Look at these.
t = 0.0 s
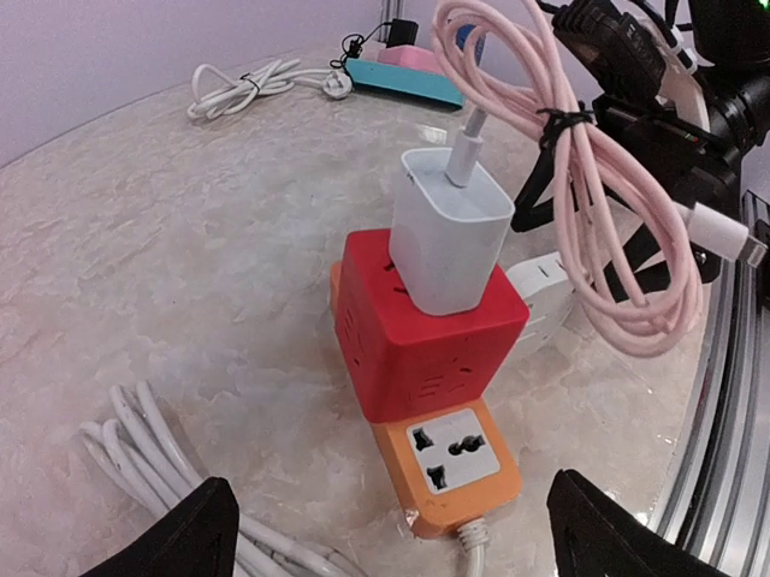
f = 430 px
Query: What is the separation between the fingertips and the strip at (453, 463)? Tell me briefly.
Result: About 8.5 cm straight-line.
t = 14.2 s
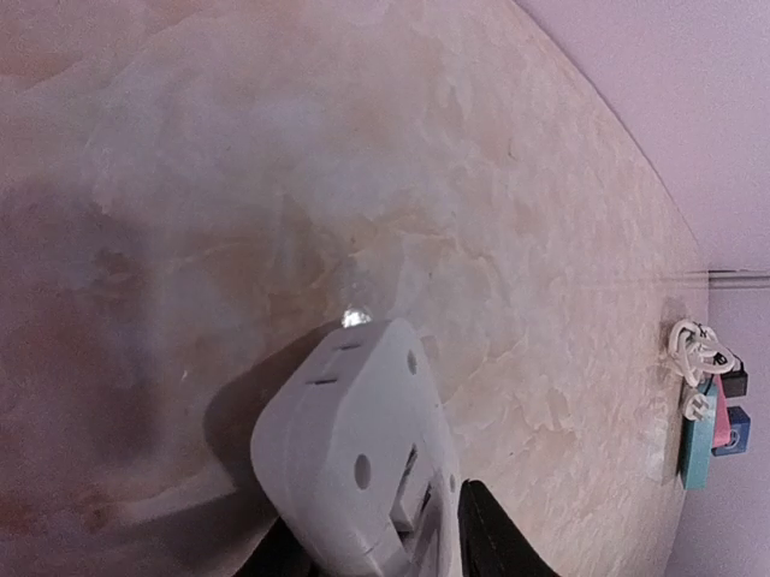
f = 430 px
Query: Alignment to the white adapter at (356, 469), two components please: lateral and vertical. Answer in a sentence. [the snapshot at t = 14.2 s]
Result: The move is 0.6 cm to the left and 3.2 cm up.
